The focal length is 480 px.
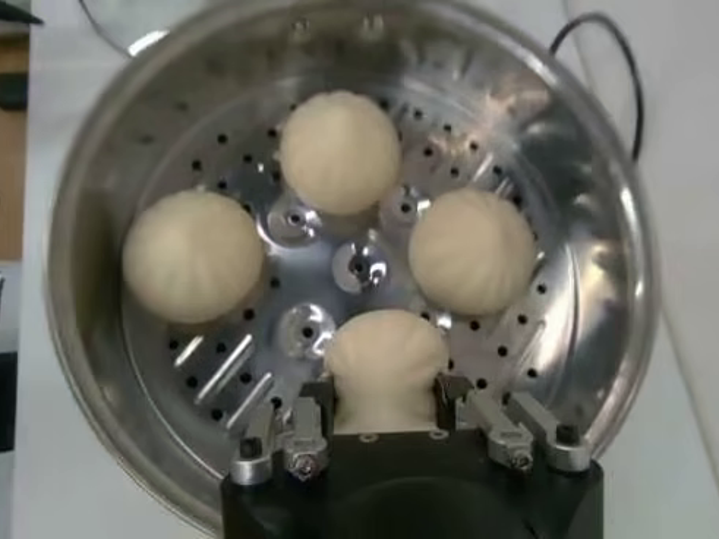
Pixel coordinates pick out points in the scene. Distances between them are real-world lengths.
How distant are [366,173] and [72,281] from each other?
0.160 meters

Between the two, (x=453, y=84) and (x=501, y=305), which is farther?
(x=453, y=84)

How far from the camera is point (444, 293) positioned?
272mm

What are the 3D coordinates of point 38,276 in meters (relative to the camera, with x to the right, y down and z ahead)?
(-0.287, 0.006, 0.430)

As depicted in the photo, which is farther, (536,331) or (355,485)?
(536,331)

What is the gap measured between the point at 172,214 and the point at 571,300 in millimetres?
238

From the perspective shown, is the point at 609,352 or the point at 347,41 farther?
the point at 347,41

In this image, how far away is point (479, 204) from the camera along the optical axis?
27.1 cm

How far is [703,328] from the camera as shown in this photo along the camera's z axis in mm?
475

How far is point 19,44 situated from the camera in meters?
1.387

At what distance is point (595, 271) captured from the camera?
28.0cm

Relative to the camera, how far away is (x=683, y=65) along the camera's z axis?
0.562m

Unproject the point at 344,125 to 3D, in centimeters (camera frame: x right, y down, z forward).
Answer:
(-0.8, -8.1, 27.4)

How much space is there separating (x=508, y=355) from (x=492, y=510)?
0.580ft

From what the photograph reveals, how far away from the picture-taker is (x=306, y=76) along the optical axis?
325 millimetres

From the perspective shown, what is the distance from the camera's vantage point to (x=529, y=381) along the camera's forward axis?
11.52 inches

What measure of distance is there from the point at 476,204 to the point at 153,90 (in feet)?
0.619

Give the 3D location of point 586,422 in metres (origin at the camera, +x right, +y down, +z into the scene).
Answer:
(0.112, 0.076, 0.236)

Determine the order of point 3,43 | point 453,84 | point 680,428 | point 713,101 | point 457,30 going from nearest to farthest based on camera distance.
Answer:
point 457,30 < point 453,84 < point 680,428 < point 713,101 < point 3,43

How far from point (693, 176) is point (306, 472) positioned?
22.08 inches

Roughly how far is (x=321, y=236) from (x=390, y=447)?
0.567 feet

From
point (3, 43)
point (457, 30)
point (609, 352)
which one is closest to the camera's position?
point (609, 352)

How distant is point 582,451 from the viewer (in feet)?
0.479
